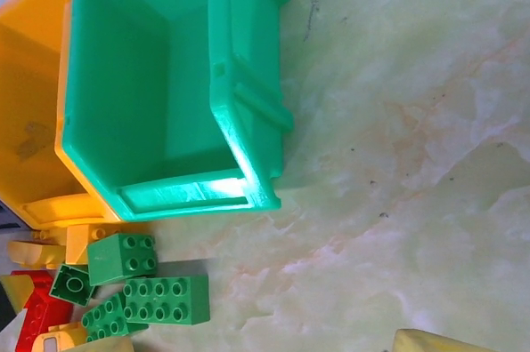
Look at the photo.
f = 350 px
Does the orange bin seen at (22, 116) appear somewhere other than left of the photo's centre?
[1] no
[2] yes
[1] no
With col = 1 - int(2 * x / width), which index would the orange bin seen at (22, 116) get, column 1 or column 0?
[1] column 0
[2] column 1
[2] column 1
